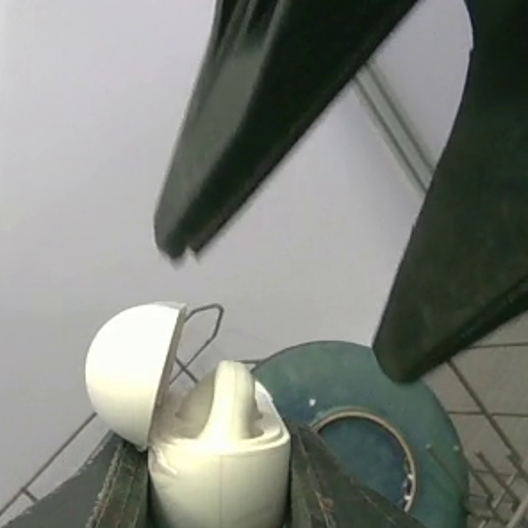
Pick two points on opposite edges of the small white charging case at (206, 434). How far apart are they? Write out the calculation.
Real span ~ 2.4 cm
Edges: (148, 462), (272, 403)
Span in the image = sqrt((272 - 148)**2 + (462 - 403)**2) = 137 px
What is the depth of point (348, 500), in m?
0.097
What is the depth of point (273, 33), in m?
0.094
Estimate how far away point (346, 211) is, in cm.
90.7
